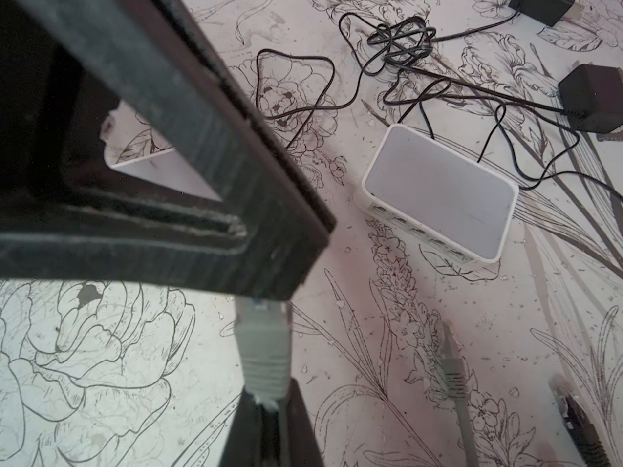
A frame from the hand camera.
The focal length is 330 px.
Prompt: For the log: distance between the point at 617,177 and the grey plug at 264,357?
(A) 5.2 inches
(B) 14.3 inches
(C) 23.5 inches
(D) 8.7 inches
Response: B

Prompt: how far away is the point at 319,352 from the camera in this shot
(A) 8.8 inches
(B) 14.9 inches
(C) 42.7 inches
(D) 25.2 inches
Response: A

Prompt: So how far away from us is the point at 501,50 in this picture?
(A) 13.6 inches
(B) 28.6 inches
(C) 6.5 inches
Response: A

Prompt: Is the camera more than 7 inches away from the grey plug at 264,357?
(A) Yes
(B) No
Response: B

